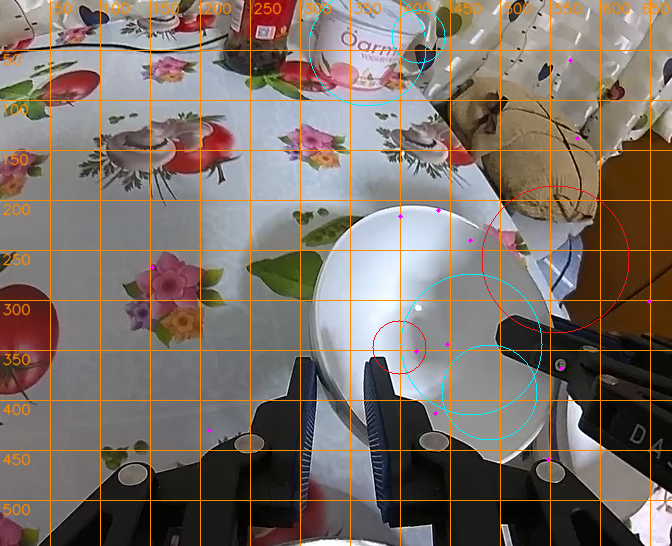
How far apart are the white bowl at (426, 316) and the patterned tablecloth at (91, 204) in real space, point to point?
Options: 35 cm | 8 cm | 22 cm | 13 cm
22 cm
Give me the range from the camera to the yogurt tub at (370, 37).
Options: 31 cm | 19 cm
31 cm
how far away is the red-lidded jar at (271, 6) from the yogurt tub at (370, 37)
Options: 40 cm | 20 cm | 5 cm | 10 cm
10 cm
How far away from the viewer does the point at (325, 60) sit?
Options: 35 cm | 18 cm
35 cm
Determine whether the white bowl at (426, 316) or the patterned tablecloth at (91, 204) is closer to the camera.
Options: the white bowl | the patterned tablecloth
the white bowl
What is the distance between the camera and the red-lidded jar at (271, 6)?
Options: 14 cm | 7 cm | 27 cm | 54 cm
27 cm
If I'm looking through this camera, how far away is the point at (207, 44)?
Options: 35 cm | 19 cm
35 cm
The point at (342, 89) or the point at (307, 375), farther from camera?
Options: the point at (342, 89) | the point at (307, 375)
the point at (342, 89)
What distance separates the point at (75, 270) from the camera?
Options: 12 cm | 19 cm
19 cm
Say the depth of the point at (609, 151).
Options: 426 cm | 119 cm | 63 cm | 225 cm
63 cm
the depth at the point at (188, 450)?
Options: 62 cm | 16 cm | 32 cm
16 cm
